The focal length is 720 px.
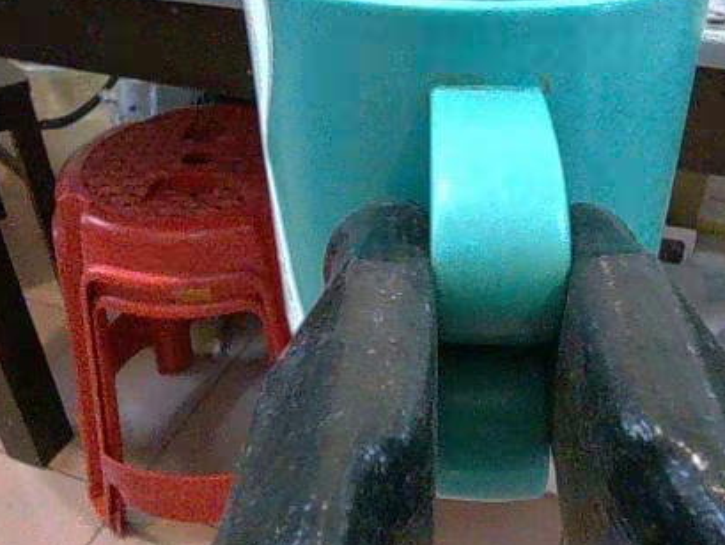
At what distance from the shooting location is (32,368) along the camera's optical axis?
1.015m

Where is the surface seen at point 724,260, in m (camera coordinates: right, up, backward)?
(0.462, 0.015, -0.894)

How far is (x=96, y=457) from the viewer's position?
943mm

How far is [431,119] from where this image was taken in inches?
3.40

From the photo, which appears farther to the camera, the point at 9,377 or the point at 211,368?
the point at 211,368

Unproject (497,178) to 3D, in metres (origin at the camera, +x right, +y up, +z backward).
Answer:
(0.015, 0.010, -0.078)

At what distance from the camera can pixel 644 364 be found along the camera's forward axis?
0.202 feet

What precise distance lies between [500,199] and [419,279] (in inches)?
0.49

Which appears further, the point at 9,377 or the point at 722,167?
the point at 9,377

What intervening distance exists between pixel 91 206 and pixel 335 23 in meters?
0.711

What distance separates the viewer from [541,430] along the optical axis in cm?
8.6

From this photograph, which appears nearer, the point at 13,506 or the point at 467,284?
the point at 467,284

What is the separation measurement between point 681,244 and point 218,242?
0.559 metres

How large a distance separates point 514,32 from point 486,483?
5.6cm

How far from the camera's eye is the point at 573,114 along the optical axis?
0.095 meters

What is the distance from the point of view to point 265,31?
0.105m

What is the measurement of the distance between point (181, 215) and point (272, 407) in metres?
0.696

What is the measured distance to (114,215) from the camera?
29.02 inches

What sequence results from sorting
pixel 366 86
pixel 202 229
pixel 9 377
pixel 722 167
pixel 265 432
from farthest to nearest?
1. pixel 9 377
2. pixel 202 229
3. pixel 722 167
4. pixel 366 86
5. pixel 265 432

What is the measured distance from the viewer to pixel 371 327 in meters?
0.067

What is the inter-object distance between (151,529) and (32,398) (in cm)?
24.3

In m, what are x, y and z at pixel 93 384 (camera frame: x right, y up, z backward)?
(-0.305, -0.125, -0.865)

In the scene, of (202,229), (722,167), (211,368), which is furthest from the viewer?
(211,368)
